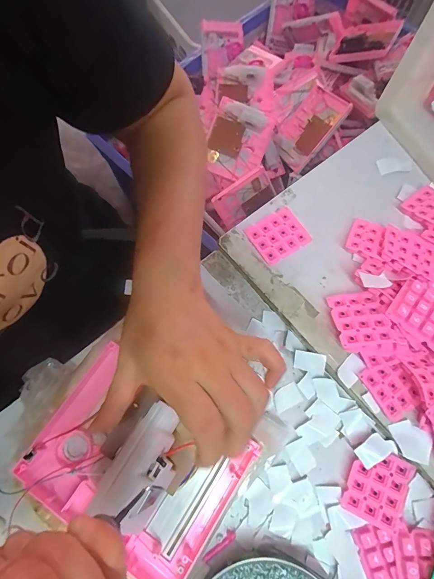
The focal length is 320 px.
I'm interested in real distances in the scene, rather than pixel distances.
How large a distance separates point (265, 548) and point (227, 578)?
3.9 centimetres

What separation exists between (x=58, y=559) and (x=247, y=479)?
197 mm

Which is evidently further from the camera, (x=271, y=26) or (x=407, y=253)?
(x=271, y=26)

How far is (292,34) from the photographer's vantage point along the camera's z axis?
89.5cm

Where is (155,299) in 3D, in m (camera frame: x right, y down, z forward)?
(-0.046, 0.008, 0.245)

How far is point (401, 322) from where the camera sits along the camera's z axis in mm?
305

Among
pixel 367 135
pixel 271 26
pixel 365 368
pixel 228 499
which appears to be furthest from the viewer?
pixel 271 26

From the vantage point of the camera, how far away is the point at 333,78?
802 mm

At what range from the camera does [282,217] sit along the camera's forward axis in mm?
367

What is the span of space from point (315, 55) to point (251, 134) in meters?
0.292

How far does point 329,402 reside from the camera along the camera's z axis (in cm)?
32.2

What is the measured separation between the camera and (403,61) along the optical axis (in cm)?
37.3

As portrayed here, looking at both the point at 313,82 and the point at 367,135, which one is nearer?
the point at 367,135

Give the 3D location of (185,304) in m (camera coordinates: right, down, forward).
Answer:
(-0.024, 0.011, 0.248)

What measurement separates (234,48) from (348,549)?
3.361 feet

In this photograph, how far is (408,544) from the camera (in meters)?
0.272

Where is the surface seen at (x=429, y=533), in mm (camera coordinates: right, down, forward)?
(183, 210, 279)

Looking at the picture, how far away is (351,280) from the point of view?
353 mm

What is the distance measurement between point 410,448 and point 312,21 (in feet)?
3.309

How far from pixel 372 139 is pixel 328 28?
620 mm

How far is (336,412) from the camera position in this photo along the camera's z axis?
1.044ft

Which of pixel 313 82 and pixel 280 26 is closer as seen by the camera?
pixel 313 82

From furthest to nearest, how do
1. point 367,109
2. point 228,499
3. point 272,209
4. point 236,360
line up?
point 367,109 → point 272,209 → point 228,499 → point 236,360
